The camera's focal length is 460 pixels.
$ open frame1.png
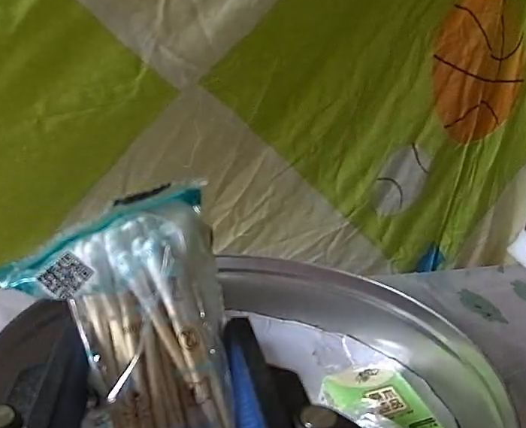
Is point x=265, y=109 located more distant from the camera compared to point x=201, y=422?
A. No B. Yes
B
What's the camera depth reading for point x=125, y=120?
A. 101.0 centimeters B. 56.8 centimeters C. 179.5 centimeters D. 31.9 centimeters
D
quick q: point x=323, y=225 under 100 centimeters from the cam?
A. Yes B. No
A
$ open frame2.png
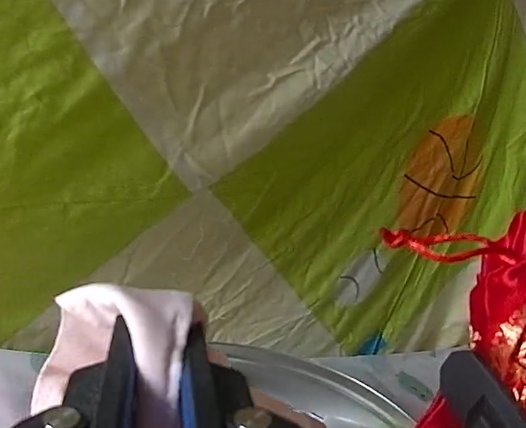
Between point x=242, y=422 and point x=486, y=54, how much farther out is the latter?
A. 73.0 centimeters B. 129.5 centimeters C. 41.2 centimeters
C
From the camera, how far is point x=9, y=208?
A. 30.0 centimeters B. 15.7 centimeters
A
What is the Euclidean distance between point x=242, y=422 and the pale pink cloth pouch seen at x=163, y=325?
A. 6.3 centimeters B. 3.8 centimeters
B
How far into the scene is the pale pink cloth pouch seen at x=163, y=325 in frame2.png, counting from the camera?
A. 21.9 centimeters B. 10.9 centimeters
B
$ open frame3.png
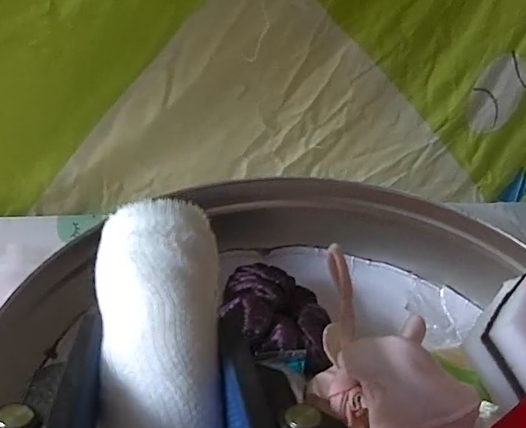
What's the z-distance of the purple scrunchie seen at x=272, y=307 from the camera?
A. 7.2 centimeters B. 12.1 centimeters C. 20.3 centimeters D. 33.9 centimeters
C
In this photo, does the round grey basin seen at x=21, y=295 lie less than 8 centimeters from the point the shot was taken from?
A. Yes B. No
B
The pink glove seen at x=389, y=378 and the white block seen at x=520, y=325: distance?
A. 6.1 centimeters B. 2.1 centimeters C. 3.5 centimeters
A
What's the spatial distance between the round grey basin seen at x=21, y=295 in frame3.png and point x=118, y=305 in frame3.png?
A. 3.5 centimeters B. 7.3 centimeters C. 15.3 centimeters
B
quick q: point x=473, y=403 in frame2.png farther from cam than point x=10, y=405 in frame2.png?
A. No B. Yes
A
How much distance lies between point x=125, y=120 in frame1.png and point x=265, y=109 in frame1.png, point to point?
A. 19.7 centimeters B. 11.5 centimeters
B
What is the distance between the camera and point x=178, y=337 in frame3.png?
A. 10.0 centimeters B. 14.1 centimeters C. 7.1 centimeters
A
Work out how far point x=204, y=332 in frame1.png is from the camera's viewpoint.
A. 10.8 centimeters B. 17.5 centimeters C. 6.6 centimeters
A
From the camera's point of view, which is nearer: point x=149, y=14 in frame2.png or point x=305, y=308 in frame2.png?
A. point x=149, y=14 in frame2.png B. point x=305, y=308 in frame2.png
A
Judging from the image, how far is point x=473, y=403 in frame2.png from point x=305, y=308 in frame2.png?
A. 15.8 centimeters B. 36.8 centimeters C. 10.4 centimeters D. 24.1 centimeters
B
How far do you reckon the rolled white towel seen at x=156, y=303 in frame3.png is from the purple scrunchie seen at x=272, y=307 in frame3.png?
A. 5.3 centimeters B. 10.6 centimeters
B
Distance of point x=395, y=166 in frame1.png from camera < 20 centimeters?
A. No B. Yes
A
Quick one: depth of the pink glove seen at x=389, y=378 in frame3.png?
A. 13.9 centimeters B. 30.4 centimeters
A
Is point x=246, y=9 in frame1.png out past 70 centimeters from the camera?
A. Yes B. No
B
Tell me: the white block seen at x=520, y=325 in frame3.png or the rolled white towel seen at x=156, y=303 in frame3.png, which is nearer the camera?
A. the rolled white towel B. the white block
A
